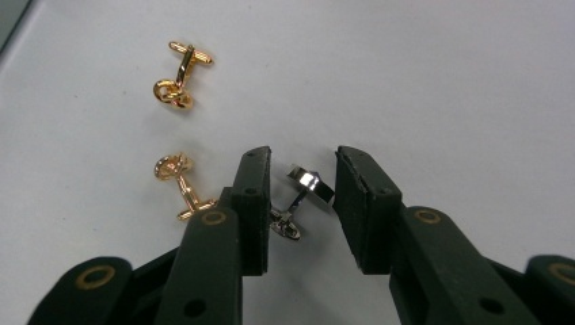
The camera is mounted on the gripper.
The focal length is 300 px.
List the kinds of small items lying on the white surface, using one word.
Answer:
Cufflinks
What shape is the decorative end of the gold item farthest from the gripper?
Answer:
A knot of loops
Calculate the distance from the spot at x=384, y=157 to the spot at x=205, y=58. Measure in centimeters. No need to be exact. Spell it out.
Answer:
eight centimetres
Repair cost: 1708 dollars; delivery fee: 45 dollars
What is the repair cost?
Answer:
1708 dollars
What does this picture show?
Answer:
A black two-fingered gripper is positioned around a silver cufflink on a white surface, with two gold cufflinks lying to the left.
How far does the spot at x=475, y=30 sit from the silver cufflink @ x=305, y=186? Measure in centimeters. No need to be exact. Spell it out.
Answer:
nine centimetres
